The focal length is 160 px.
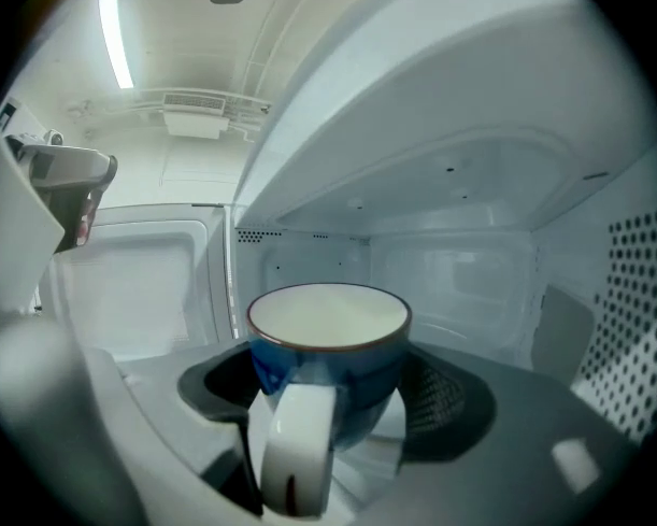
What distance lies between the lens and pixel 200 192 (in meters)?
2.177

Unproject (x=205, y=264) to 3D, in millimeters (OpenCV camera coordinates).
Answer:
(-166, 2, 189)

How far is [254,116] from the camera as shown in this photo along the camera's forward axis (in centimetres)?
196.4

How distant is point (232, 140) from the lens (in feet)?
7.637

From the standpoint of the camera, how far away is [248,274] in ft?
0.706

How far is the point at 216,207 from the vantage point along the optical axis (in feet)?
0.614

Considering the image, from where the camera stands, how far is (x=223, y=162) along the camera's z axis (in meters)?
2.313

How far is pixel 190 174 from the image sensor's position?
2037mm

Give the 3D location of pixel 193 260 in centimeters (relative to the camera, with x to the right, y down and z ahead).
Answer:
(-18.0, -0.2, 18.0)

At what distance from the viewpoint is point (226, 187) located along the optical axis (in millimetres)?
2412

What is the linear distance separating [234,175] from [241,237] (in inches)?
123.77

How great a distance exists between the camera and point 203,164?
83.69 inches

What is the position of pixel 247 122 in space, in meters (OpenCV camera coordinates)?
(-1.306, -2.266, 1.949)
